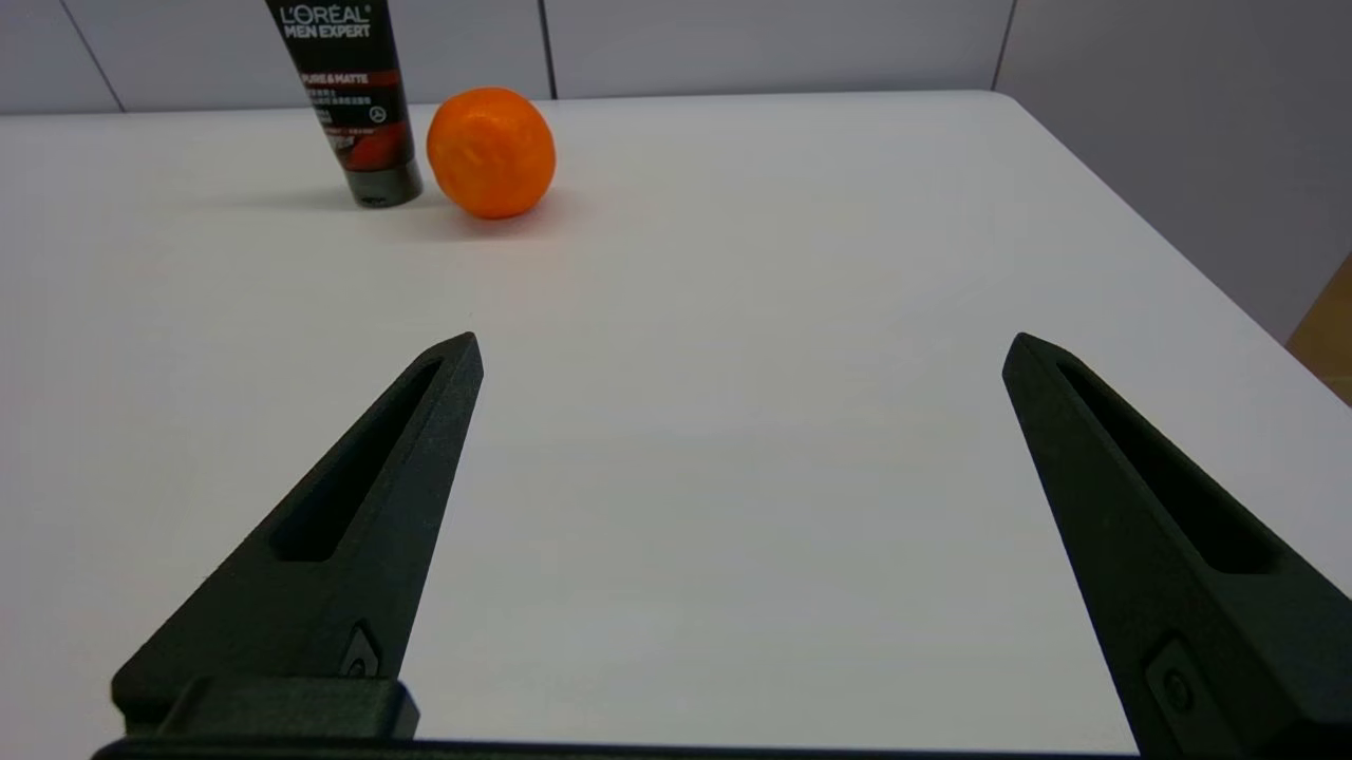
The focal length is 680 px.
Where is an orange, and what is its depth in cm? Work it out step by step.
Pixel: (490, 138)
Edge pixels: (478, 89), (504, 216)
Size in pixels = √((504 - 478)² + (216 - 89)²) = 130 px
Actual size ≈ 7.2 cm
Depth = focal length × actual size / size in pixels = 680 × 7.2 / 130 = 37.7 cm
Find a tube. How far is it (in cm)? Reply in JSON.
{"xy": [335, 30], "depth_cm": 38.6}
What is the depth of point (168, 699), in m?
0.063
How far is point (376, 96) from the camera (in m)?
0.410
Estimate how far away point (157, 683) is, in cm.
6.4
